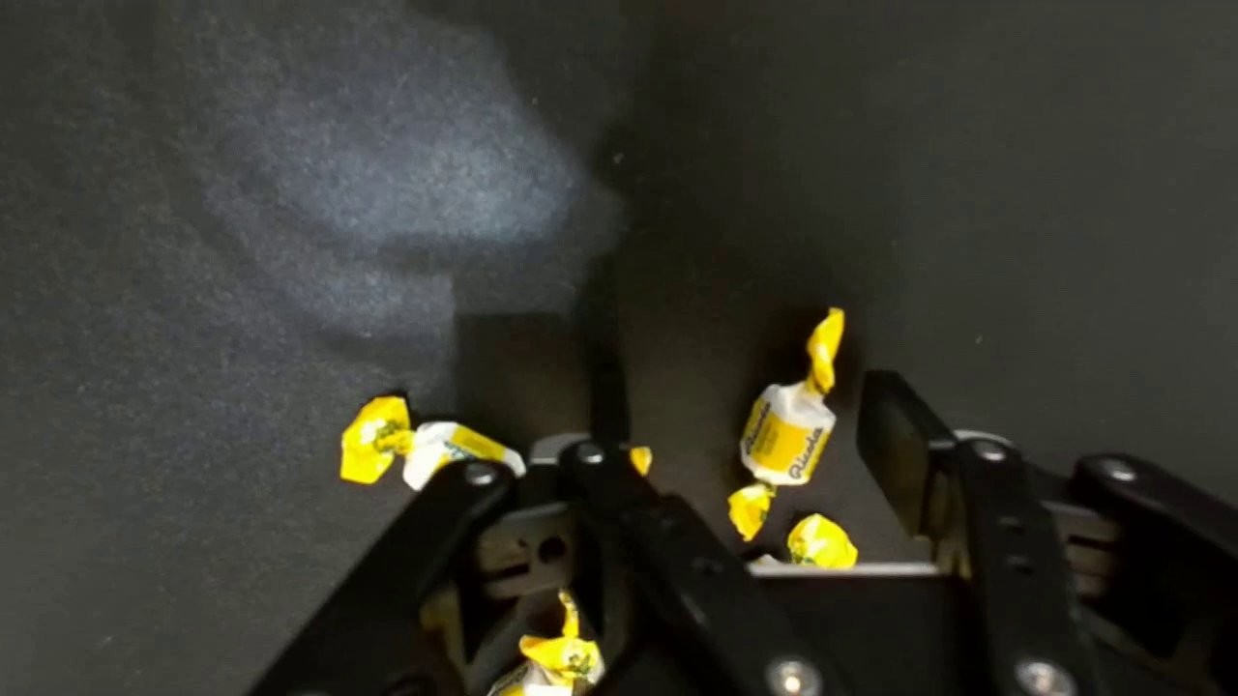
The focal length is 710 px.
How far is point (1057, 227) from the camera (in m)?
0.167
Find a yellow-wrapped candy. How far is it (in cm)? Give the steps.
Pixel: (818, 542)
Opposite edges: (789, 536), (852, 544)
Size in pixels = √((852 - 789)² + (544 - 536)²) = 64 px
Real size ≈ 1.8 cm
Distance from the camera = focal length · real size / size in pixels = 710 · 1.8 / 64 = 20.0 cm
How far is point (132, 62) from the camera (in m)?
0.137
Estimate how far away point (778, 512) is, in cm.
18.8
